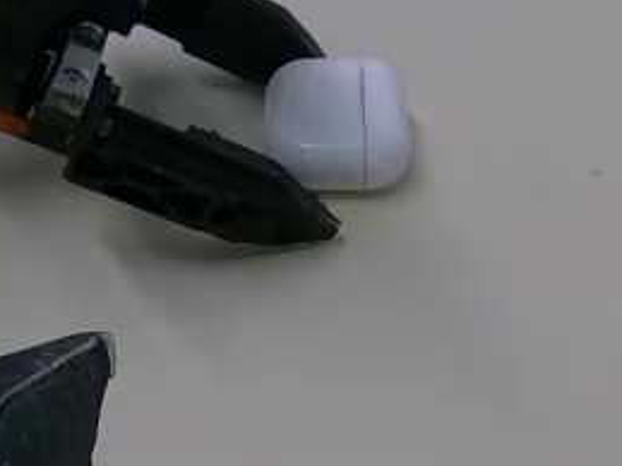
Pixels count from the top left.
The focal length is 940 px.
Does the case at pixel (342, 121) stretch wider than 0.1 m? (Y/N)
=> N.
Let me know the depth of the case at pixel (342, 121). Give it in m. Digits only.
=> 0.280
